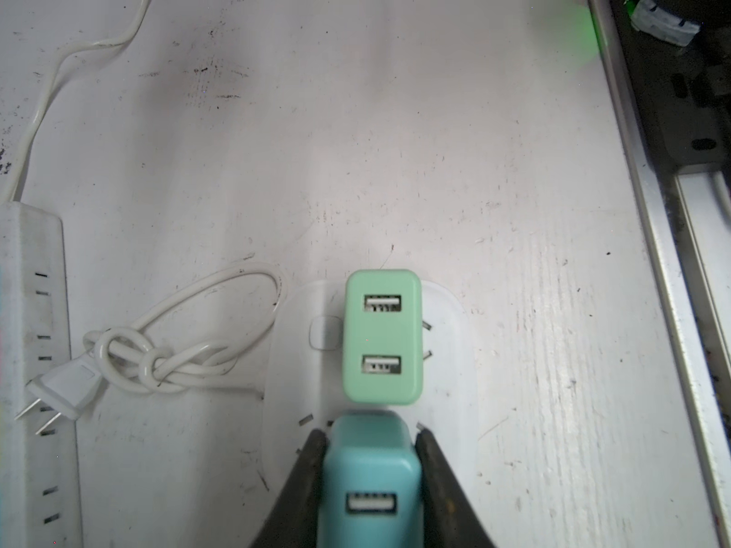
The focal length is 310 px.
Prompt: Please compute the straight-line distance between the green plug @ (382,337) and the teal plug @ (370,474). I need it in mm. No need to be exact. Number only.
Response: 35

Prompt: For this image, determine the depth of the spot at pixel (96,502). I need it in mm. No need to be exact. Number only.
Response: 186

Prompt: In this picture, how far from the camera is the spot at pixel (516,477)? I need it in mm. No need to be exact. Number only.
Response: 148

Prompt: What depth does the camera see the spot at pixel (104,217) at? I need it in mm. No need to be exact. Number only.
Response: 235

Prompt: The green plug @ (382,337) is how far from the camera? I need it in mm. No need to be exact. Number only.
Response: 99

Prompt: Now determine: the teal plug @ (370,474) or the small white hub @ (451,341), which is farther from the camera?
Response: small white hub

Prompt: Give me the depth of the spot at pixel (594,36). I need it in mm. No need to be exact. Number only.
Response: 190

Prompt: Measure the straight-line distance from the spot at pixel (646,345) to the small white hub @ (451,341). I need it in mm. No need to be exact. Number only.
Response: 100

